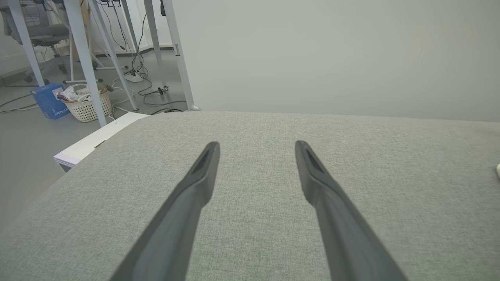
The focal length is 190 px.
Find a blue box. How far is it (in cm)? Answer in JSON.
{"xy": [54, 109], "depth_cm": 117.1}
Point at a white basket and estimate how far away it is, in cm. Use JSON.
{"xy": [82, 110], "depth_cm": 109.6}
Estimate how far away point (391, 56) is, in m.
0.495
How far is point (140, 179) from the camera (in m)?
0.253
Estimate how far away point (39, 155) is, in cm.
91.1
